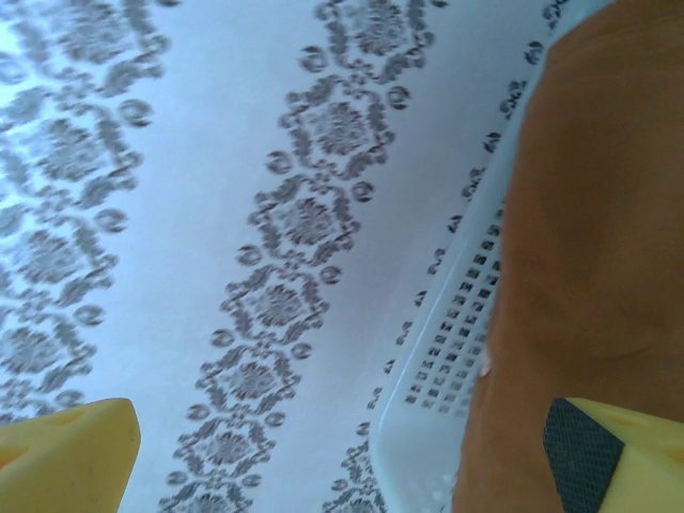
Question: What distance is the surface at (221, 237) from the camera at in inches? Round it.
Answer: 10

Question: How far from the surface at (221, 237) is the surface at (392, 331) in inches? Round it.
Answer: 6

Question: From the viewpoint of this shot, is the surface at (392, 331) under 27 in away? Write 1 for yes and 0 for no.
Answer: 1

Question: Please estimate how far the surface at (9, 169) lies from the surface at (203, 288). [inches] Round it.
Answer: 4

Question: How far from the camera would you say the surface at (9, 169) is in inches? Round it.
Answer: 8

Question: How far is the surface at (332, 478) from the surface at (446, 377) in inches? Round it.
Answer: 5

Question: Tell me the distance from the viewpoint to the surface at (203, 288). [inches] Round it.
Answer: 10

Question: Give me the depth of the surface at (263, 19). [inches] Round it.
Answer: 8

